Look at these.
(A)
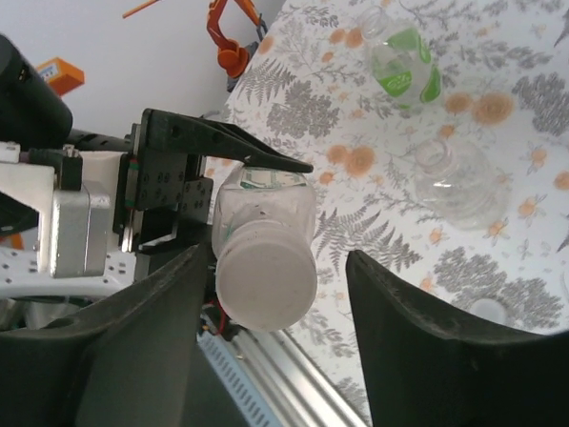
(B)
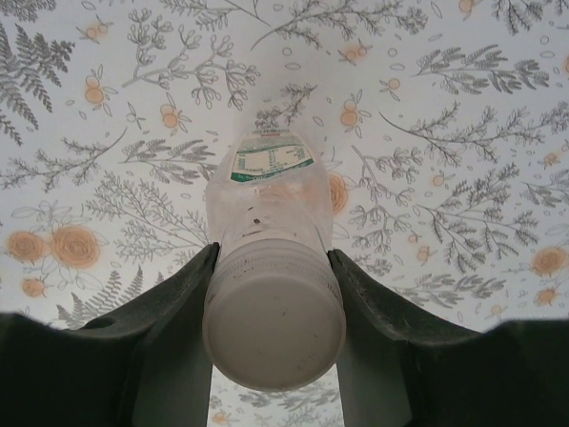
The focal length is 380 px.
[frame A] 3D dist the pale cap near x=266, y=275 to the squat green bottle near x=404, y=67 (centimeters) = 35.0
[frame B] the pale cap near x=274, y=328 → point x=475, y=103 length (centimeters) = 27.6
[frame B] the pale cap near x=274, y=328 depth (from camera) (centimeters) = 10.1
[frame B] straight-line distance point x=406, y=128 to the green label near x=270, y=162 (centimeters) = 16.2
